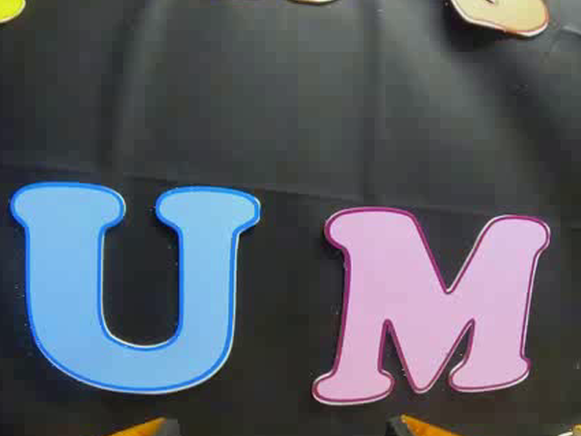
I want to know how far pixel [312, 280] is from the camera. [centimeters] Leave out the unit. 56.0
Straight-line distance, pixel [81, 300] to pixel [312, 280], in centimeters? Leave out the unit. 30.4
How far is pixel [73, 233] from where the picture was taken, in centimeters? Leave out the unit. 51.4
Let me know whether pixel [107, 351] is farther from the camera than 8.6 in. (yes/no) Yes.
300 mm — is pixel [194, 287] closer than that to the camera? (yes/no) No.
